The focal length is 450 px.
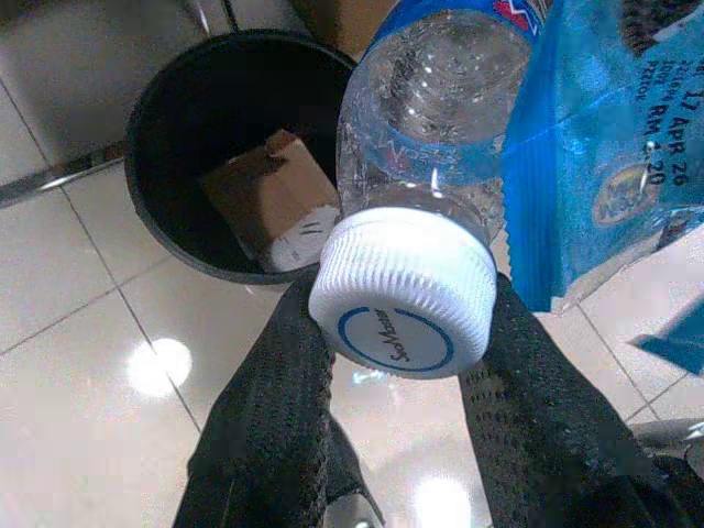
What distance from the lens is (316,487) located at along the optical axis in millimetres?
66

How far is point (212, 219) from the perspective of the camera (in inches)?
22.89

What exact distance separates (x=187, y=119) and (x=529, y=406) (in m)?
0.50

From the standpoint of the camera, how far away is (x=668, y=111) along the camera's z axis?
0.10 m

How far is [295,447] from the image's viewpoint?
0.200 feet

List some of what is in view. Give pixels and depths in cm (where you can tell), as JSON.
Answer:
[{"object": "brown carton", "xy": [271, 197], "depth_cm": 61.3}, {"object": "clear plastic bottle", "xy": [435, 122]}]

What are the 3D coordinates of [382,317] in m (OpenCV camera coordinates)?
(0.004, 0.008, 0.068)

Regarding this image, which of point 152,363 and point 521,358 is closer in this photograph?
point 521,358

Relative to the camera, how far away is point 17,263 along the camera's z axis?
2.056ft

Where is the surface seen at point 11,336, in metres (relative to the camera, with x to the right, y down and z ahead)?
(-0.485, 0.098, 0.610)

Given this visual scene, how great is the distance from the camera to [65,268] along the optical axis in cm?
63.3

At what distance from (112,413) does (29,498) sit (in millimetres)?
142

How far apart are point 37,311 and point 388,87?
27.63 inches

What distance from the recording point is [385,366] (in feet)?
0.27

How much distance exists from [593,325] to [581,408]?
0.72m

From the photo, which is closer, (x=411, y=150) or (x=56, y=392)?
(x=411, y=150)

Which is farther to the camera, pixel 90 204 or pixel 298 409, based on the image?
pixel 90 204

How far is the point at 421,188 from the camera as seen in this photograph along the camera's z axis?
80 millimetres
